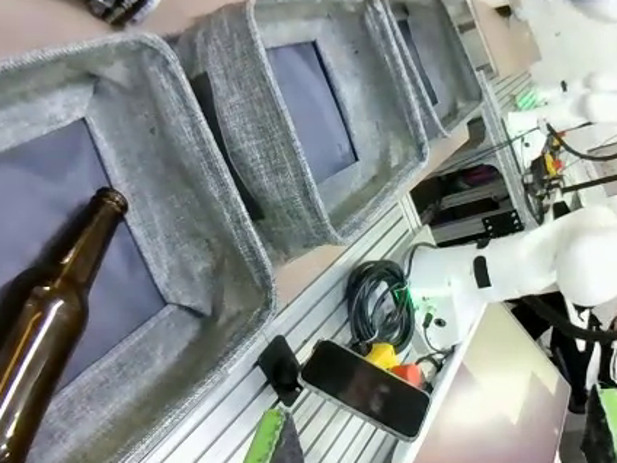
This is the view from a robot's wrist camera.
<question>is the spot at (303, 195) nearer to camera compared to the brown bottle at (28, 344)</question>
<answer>no</answer>
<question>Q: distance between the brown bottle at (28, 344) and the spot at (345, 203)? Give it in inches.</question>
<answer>About 14.9 inches.</answer>
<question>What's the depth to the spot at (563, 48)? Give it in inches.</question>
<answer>Its depth is about 111.1 inches.</answer>
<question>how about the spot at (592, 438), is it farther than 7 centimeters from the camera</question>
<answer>yes</answer>
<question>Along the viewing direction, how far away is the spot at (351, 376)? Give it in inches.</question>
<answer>I'd say 24.5 inches.</answer>
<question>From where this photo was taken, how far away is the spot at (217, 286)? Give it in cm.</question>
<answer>The spot at (217, 286) sits about 40.3 centimeters away.</answer>
